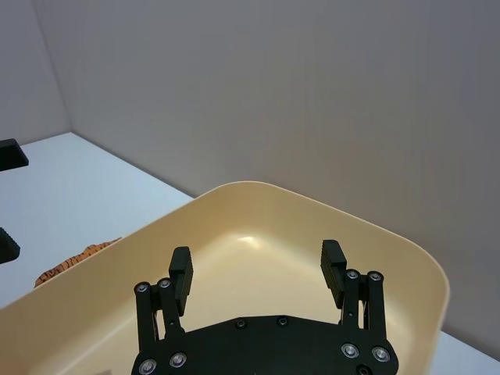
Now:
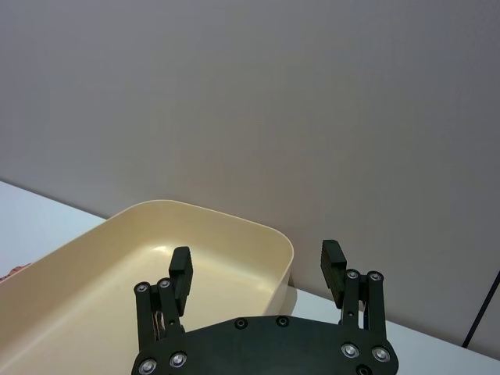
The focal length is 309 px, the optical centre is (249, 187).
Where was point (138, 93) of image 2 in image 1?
[238, 42]
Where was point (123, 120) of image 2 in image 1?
[215, 79]
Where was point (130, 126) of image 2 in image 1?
[222, 86]
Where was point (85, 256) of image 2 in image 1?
[163, 242]
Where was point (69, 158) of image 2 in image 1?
[152, 123]
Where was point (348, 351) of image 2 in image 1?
on the gripper
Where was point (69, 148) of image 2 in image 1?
[152, 111]
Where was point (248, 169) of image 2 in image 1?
[384, 153]
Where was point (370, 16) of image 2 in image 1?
out of view
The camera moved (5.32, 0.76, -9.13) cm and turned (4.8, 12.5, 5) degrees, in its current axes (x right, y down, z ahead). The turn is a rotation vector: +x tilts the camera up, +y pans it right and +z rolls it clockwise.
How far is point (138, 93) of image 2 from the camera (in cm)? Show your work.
Match in image 1: (238, 42)
Lens distortion: small
Without the rotation = (238, 42) rotated by (-4.8, -12.5, -5) degrees = (159, 72)
Shift in x = 159 - 138 = 21 px
Pixels from centre = 159 - 249 = -90 px
Depth = (focal length * move right - pixels from centre * move ahead) / shift = (309 * 5.32 - (-90) * (-9.13)) / 21 = (1643.88 - 821.7) / 21 = 822.18 / 21 = 39.2 cm
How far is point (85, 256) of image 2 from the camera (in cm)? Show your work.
Match in image 1: (163, 242)
Lens distortion: small
Without the rotation = (163, 242) rotated by (-4.8, -12.5, -5) degrees = (89, 287)
Shift in y = 287 - 256 = 31 px
Pixels from centre = 287 - 187 = 100 px
Depth = (focal length * move down - pixels from centre * move ahead) / shift = (309 * 0.76 - 100 * (-9.13)) / 31 = (234.84 - (-913)) / 31 = 1147.84 / 31 = 37.0 cm
